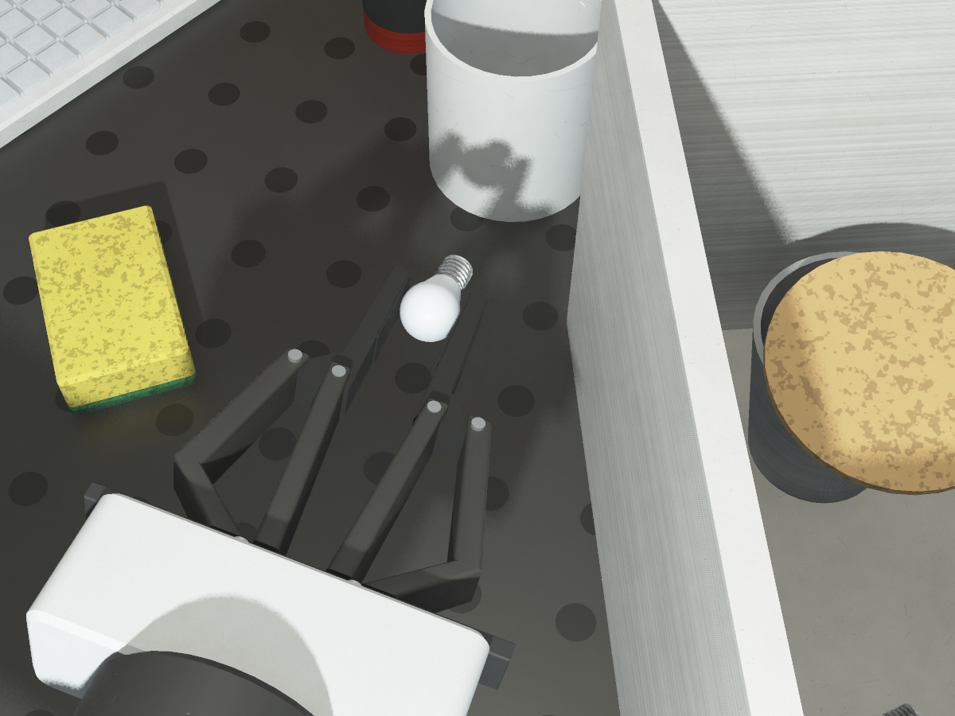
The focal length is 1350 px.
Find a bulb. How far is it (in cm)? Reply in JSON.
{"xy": [436, 301], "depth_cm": 45.8}
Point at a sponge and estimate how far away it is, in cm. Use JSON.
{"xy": [111, 310], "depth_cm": 61.5}
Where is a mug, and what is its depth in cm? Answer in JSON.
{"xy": [507, 120], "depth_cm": 62.0}
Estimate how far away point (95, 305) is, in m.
0.617
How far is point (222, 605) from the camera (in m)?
0.358
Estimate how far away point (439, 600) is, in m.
0.395
